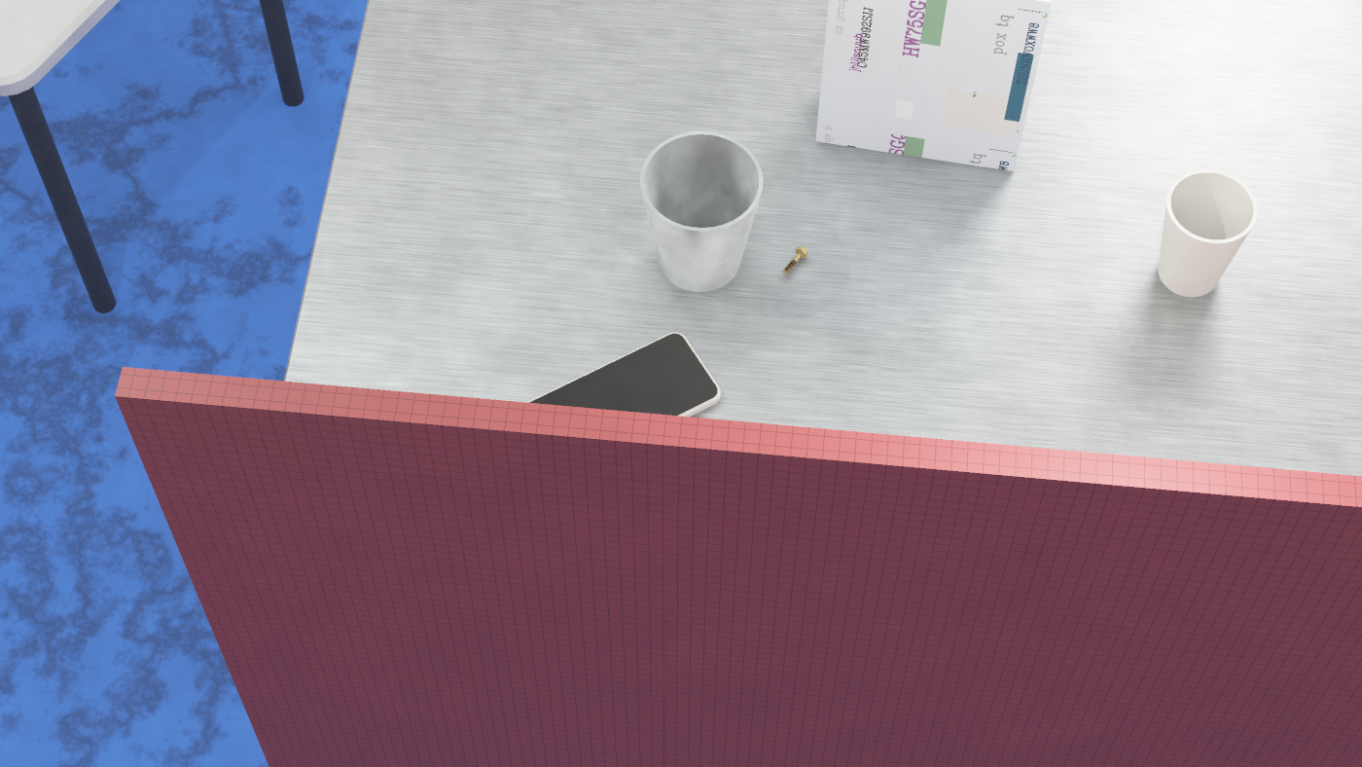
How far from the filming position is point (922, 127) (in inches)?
69.03

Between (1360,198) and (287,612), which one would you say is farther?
(1360,198)

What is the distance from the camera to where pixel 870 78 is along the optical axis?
5.626ft

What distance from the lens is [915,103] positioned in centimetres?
173.1

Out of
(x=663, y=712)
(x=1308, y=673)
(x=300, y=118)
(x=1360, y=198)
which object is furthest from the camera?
(x=300, y=118)

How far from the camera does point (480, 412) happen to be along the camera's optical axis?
1290 millimetres

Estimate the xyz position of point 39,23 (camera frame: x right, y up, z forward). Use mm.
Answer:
(-687, 385, 2400)

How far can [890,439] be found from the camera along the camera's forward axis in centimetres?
128.2

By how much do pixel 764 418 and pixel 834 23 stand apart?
0.298 m

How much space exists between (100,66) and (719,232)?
157.3 cm

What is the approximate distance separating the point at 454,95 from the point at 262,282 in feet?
3.370

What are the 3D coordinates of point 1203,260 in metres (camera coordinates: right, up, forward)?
(0.389, 0.091, 1.666)

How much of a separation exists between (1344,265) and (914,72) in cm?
36.9

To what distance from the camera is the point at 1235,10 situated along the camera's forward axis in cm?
186.8

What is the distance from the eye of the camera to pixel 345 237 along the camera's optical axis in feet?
5.725

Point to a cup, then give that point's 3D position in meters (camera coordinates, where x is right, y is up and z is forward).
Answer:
(700, 198), at (0.015, 0.143, 1.725)

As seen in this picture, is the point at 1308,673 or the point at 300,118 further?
the point at 300,118

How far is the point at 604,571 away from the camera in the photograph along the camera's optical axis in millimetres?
1428
